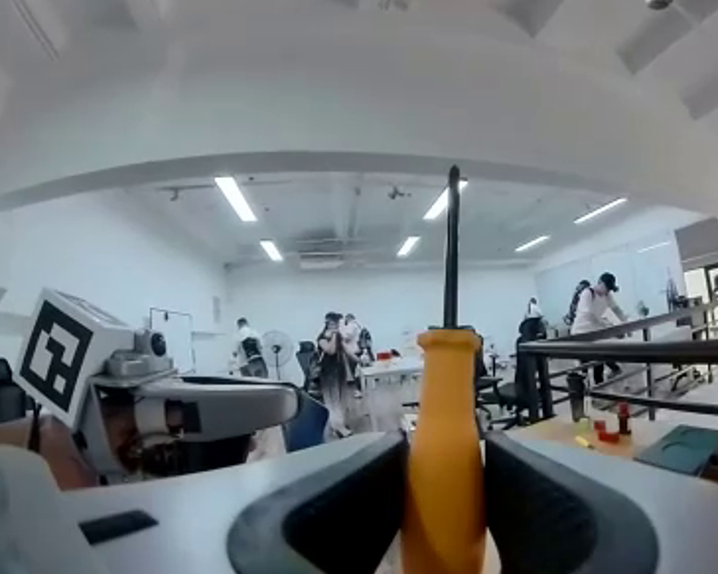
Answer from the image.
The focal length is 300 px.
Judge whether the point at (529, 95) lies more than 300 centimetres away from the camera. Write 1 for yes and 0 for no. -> 0
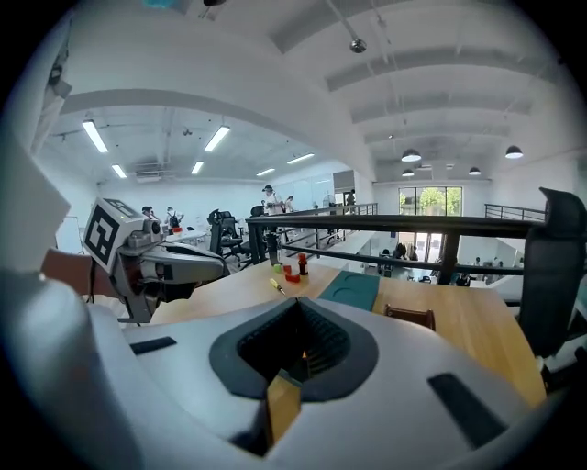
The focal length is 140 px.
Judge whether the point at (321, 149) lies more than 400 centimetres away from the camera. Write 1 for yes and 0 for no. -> 0
